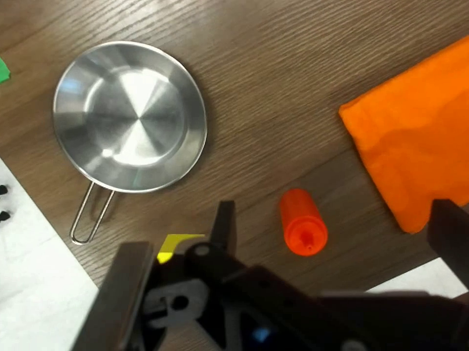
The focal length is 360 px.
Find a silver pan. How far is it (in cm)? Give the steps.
Position in the image: (130, 117)
Edge pixels: (62, 147), (207, 125)
Apparent size = sqrt((207 - 62)^2 + (147 - 125)^2) = 147 px
True size ≈ 13.5 cm
Depth = focal length * true size / apparent size = 360 * 13.5 / 147 = 33.1 cm
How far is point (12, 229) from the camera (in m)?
1.082
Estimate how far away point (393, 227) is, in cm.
39.0
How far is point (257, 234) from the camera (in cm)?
38.6
